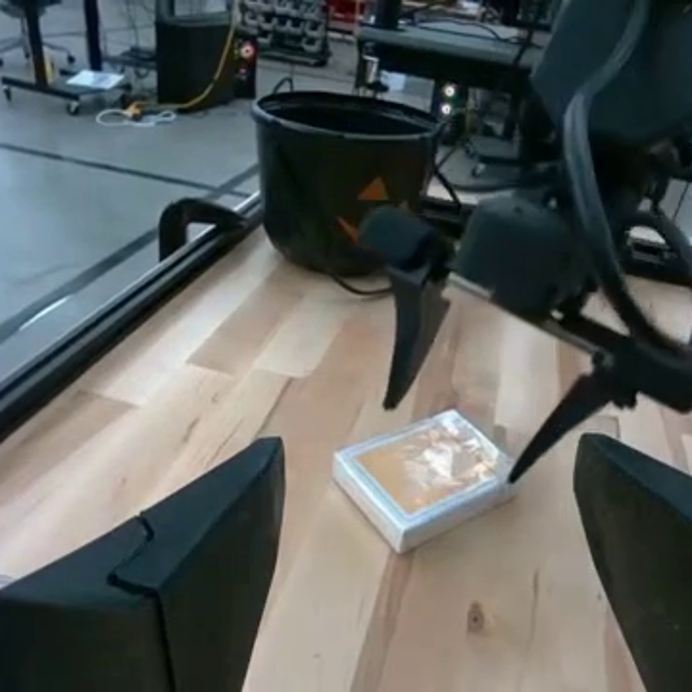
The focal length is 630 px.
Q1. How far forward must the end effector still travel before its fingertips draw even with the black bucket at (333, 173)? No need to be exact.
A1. Something like 43 cm.

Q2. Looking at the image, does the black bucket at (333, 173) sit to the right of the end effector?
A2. no

